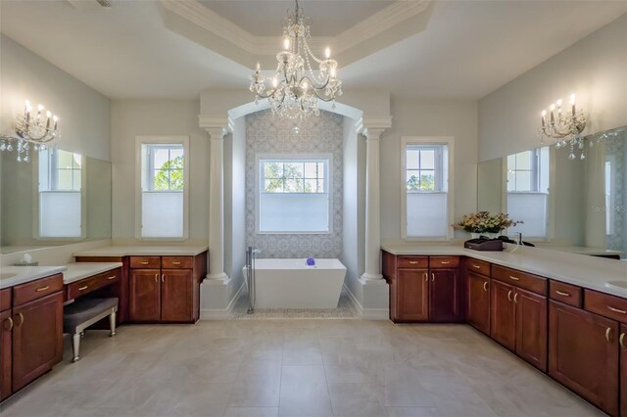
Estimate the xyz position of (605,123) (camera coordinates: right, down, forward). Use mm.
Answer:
(2492, -722, 2549)

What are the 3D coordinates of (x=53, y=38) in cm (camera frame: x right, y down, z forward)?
(-236, -154, 271)

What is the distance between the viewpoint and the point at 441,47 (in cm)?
287

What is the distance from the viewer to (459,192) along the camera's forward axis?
416 centimetres

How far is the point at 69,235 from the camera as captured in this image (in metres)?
3.39

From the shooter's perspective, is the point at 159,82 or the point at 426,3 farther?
the point at 159,82

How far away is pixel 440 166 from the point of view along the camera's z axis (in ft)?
14.0

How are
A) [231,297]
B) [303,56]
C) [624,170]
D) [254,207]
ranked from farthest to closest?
[254,207]
[231,297]
[303,56]
[624,170]

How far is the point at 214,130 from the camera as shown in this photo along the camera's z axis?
3.85 meters

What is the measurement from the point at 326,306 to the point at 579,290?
273 centimetres

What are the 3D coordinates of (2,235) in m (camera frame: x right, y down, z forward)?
(-2.76, 0.24, 2.65)

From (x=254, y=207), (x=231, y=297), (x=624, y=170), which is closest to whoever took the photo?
(x=624, y=170)

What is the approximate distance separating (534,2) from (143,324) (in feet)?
16.2

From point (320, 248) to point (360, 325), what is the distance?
1866 mm

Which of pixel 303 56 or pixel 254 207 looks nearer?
pixel 303 56

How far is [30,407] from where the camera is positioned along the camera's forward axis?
2.08 m

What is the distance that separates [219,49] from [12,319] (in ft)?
9.18

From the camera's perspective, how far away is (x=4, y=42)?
2641 mm

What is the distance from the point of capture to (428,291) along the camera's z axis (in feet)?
11.8

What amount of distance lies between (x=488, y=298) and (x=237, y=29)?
12.4 ft

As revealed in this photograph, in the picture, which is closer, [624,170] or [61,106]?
[624,170]

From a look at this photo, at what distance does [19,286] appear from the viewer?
86.4 inches

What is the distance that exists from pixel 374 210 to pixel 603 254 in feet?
7.16
